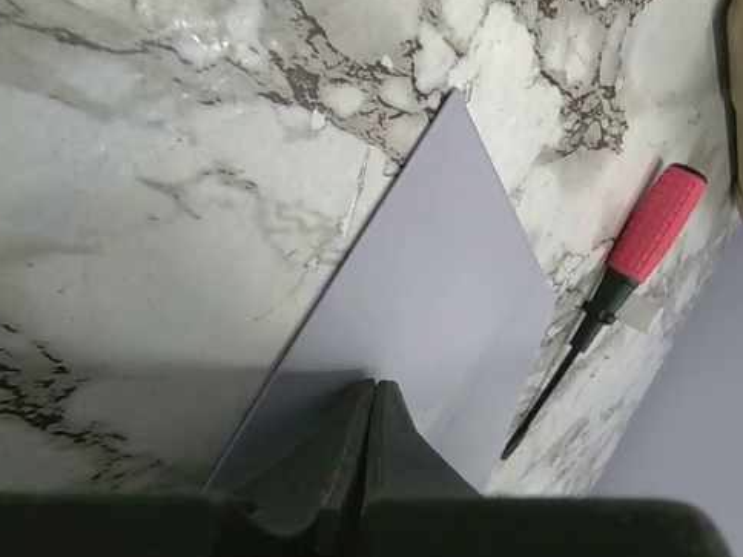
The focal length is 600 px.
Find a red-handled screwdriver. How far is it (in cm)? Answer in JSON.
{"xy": [660, 214], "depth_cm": 27.2}
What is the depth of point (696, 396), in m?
0.741
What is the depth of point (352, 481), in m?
0.087
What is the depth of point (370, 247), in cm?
12.6
